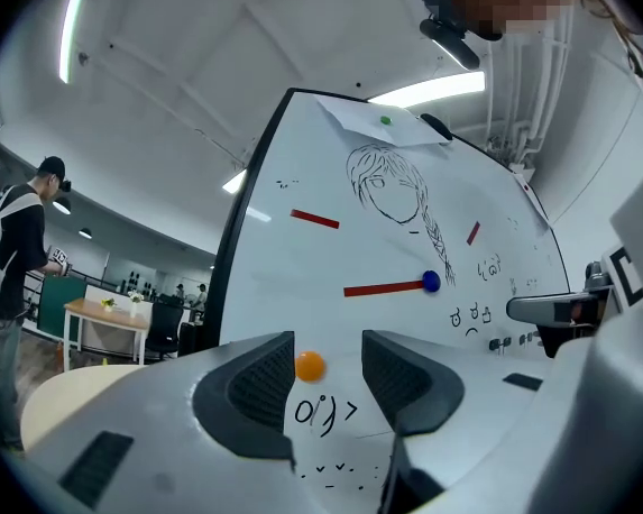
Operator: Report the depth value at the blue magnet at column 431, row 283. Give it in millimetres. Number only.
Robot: 193
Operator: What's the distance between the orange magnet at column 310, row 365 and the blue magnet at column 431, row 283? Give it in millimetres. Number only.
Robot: 174
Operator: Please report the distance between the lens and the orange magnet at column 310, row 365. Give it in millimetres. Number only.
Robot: 154
